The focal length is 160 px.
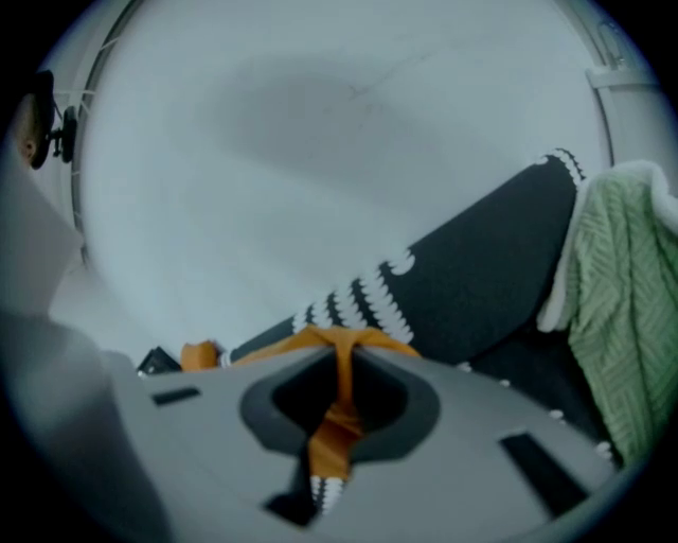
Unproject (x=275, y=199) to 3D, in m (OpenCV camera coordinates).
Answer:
(-0.128, -0.126, 0.277)

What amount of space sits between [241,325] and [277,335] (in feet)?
0.576

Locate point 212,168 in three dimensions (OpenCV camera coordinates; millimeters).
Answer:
(-279, -209, 250)

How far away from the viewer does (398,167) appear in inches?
9.14

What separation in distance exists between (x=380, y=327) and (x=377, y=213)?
20.7cm

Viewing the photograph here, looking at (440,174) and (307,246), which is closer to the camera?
(440,174)

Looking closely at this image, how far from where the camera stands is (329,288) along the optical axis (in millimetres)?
350

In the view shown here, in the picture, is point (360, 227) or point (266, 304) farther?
point (266, 304)

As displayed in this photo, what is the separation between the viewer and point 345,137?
0.218 metres

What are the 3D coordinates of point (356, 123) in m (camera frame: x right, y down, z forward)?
(0.021, -0.231, 0.206)

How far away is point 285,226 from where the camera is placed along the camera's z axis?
0.299 metres

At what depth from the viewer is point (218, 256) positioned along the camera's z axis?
347 millimetres

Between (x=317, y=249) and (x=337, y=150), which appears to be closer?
(x=337, y=150)

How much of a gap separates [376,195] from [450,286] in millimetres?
204

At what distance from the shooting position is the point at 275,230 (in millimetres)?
304

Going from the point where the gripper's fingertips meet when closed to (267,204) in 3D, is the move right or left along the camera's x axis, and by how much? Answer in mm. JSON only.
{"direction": "left", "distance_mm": 141}

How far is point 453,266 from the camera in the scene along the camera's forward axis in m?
0.241

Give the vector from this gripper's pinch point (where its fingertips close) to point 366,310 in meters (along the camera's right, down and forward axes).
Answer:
(0.049, 0.028, 0.179)

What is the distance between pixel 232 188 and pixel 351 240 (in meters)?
0.268

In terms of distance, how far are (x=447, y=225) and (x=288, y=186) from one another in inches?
11.58

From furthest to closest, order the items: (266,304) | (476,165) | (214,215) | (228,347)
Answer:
(228,347), (266,304), (214,215), (476,165)

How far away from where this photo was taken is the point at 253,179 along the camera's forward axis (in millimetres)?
261

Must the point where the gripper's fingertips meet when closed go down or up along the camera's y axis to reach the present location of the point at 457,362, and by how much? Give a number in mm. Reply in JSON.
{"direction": "down", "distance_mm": 155}

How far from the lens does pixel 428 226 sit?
0.883 ft

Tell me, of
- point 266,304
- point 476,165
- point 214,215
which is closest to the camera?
point 476,165

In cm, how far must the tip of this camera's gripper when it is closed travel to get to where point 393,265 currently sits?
20.4

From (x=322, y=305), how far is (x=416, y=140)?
0.358m
